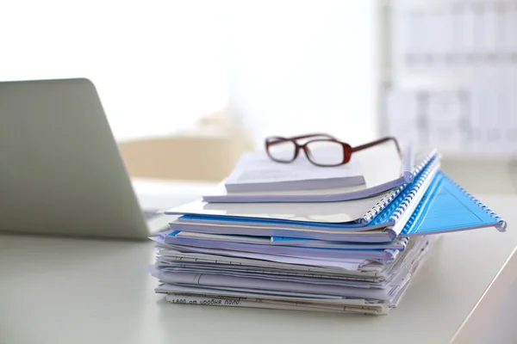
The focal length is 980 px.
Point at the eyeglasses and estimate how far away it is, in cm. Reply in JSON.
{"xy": [317, 149], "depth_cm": 115.7}
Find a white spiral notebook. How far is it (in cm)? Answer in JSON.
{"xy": [302, 209], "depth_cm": 88.3}
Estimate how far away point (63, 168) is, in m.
1.056
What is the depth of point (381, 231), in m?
0.814
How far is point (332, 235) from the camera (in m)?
0.825
